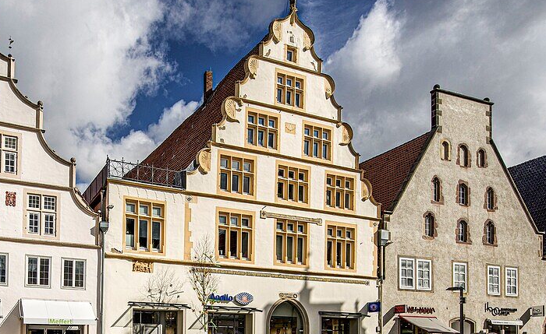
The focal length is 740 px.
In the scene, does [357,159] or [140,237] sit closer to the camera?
[140,237]

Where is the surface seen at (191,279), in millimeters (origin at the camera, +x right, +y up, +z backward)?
(-3665, -5050, -32822)

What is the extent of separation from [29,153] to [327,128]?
15.4 m

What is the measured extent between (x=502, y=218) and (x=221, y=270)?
63.4 ft

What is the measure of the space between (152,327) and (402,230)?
15119 mm

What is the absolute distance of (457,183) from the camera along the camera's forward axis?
42792mm

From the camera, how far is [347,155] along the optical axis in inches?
1535

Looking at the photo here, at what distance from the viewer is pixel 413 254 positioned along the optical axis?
4004 centimetres

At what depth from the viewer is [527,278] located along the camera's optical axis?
44.5m

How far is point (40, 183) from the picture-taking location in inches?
1186

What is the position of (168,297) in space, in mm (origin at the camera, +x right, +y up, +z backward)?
(-4622, -5739, -32090)

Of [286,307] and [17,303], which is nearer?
[17,303]

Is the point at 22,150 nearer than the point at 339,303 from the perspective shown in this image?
Yes

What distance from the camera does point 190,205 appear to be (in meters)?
33.5

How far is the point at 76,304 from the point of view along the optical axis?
29.7m

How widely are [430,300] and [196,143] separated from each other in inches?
603

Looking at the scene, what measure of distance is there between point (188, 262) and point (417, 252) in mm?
13795

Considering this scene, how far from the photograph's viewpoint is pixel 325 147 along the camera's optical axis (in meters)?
38.4

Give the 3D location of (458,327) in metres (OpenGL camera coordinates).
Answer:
(10.47, -9.10, -41.75)

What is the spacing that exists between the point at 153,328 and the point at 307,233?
30.4 ft

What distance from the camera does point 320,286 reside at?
36.6 m
